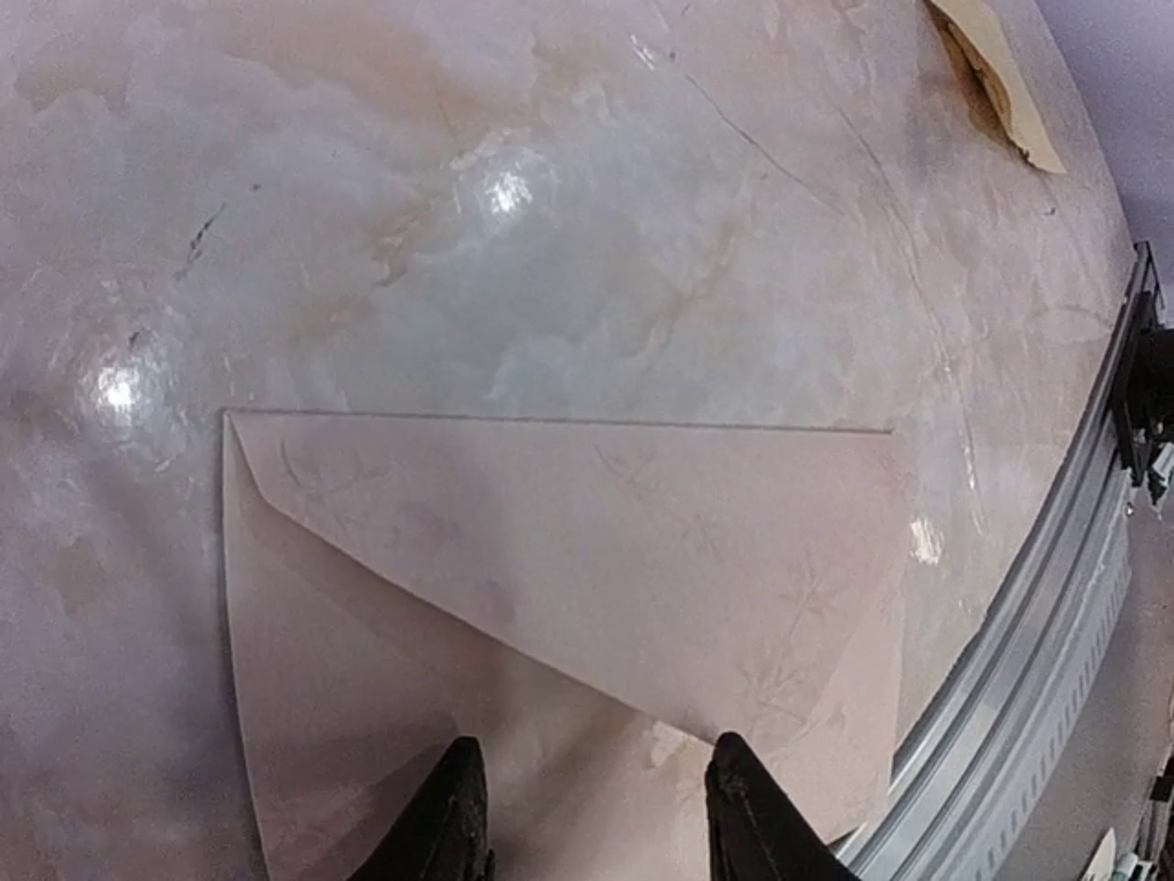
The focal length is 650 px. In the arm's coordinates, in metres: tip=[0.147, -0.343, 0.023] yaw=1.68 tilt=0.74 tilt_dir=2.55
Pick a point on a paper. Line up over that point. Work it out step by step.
Paper: at (976, 28)
Going straight down, the gripper lands at: (547, 731)
Offset right in the image ≈ 0.249 m
Offset up in the image ≈ 0.280 m
Image right, in the arm's axes = (cos(yaw), sin(yaw)) = (cos(1.68), sin(1.68)) = (-0.109, 0.994)
Image up, in the arm's axes = (-sin(yaw), cos(yaw)) = (-0.994, -0.109)
Move = offset right × image right + offset up × image up = 0.249 × (-0.109, 0.994) + 0.280 × (-0.994, -0.109) = (-0.305, 0.217) m
Goal = tip + move = (0.147, -0.343) + (-0.305, 0.217) = (-0.158, -0.126) m
Length of the move = √((-0.305)² + 0.217²) = 0.374 m
Lined up to begin with (within 0.02 m)? 0.374 ≥ 0.02, so no
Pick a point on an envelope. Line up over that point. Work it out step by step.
Envelope: at (593, 597)
Going straight down, the gripper lands at: (547, 731)
Offset right in the image ≈ 0.010 m
Offset up in the image ≈ 0.025 m
Image right, in the arm's axes = (cos(yaw), sin(yaw)) = (cos(1.68), sin(1.68)) = (-0.109, 0.994)
Image up, in the arm's axes = (-sin(yaw), cos(yaw)) = (-0.994, -0.109)
Move = offset right × image right + offset up × image up = 0.010 × (-0.109, 0.994) + 0.025 × (-0.994, -0.109) = (-0.026, 0.007) m
Goal = tip + move = (0.147, -0.343) + (-0.026, 0.007) = (0.121, -0.336) m
Length of the move = √((-0.026)² + 0.007²) = 0.027 m
Lined up to begin with (within 0.02 m)? 0.027 ≥ 0.02, so no
